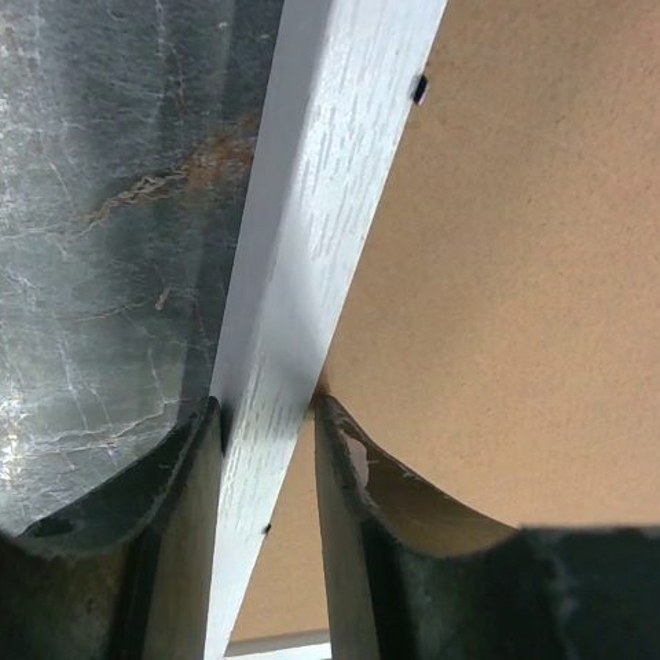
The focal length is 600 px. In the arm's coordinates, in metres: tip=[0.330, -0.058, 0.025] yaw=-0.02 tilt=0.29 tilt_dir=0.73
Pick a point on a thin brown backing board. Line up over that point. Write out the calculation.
Thin brown backing board: pixel (587, 363)
Where the gripper would land: (267, 406)
Gap right in the picture: about 0.097 m
Gap up in the picture: about -0.009 m (measured in the arm's xy plane; from this camera angle, the point appears above the landing spot)
Picture right, in the arm's axes = (cos(yaw), sin(yaw)) = (cos(-0.02), sin(-0.02)) = (1.000, -0.020)
Picture up, in the arm's axes = (-sin(yaw), cos(yaw)) = (0.020, 1.000)
Move = gap right * picture right + gap up * picture up = 0.097 * (1.000, -0.020) + (-0.009) * (0.020, 1.000) = (0.097, -0.011) m
Goal = tip + move = (0.330, -0.058) + (0.097, -0.011) = (0.427, -0.069) m
Distance to move = sqrt(0.097^2 + (-0.011)^2) = 0.098 m
Lined up before the move (within 0.02 m)? 0.098 >= 0.02, so no
